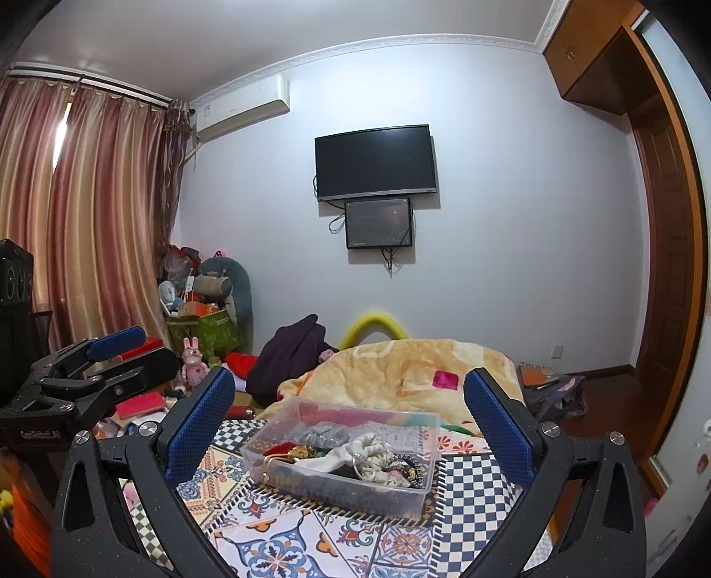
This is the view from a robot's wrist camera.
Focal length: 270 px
A string stretched from the spot at pixel (563,391) to the spot at pixel (292,338) would measure one hundred forty-four centimetres.
Of the spot at pixel (292,338) and the spot at pixel (444,306), the camera is farther from the spot at pixel (444,306).
Going straight from the spot at pixel (228,422) to the spot at pixel (138,178) covers one hundred ninety-nine centimetres.
Looking through the camera, the spot at pixel (563,391) is about one hundred eight centimetres away.
The nearer to the camera, of the spot at pixel (309,132) and the spot at pixel (228,422), is the spot at pixel (228,422).
The z-distance from the camera to the spot at pixel (138,178) is one hundred forty-eight centimetres.
